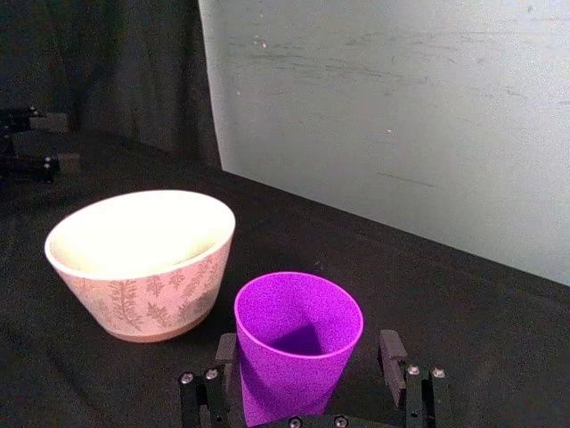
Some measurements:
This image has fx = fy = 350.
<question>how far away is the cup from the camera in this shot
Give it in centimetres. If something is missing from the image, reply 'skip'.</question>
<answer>Approximately 16.7 cm.</answer>
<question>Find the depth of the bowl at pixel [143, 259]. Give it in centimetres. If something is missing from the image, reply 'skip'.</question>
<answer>Approximately 32.7 cm.</answer>
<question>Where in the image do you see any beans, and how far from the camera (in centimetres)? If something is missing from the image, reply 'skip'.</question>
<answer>skip</answer>
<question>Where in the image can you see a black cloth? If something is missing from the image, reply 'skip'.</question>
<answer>[471, 356]</answer>
